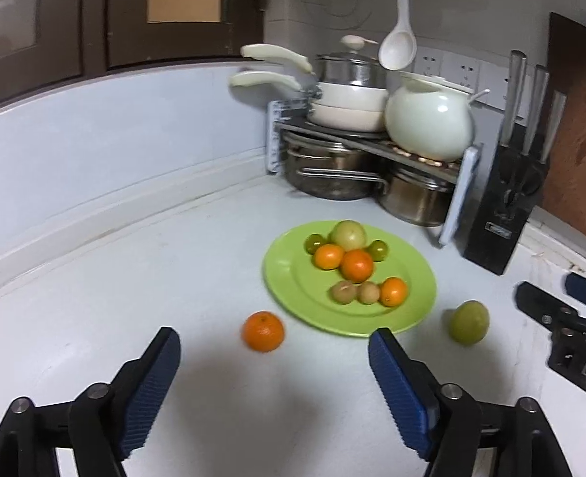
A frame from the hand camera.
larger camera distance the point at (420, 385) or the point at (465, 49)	The point at (465, 49)
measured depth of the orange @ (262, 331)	26.0 cm
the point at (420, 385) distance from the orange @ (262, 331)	20.3 cm
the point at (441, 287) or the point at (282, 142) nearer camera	The point at (441, 287)
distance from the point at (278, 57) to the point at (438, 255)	42.9 cm
